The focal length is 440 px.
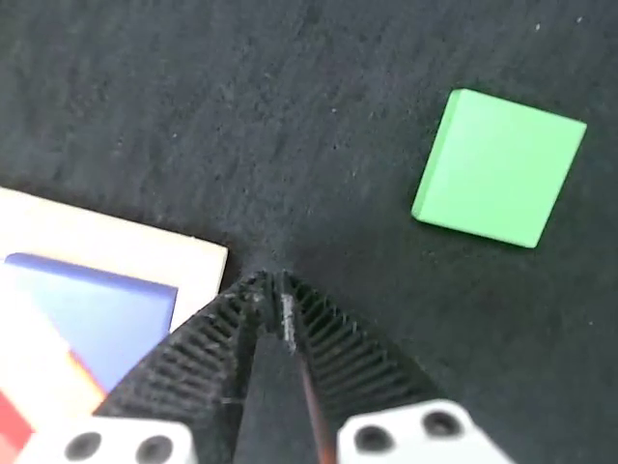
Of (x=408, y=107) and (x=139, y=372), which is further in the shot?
(x=408, y=107)

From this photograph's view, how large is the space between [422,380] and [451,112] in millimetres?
69

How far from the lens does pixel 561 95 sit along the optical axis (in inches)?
4.85

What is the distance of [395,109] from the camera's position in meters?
0.123

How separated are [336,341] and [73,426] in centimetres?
5.3

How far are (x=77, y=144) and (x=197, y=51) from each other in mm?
42

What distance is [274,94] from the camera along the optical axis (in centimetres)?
12.1

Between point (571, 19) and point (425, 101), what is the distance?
0.044 meters

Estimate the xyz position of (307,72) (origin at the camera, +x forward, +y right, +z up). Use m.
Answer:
(0.120, 0.001, 0.041)

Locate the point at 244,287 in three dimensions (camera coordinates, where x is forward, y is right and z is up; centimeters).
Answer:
(12.0, -1.6, -1.7)

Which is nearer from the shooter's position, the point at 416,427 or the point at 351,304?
the point at 416,427

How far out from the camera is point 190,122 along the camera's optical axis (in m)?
0.122

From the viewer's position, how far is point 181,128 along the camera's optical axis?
0.402ft

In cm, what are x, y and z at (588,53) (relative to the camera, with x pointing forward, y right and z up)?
(12.1, 7.8, 4.7)

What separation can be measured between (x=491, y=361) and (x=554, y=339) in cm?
2.1

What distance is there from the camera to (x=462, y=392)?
0.481ft

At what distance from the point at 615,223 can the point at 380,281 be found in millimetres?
73

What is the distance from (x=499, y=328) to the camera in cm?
14.1

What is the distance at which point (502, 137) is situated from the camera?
116mm

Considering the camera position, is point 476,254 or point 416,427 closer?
point 416,427

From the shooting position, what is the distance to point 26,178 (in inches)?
4.91

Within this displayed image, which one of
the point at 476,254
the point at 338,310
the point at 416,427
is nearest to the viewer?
the point at 416,427

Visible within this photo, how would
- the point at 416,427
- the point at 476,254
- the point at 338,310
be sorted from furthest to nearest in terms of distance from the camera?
the point at 476,254, the point at 338,310, the point at 416,427
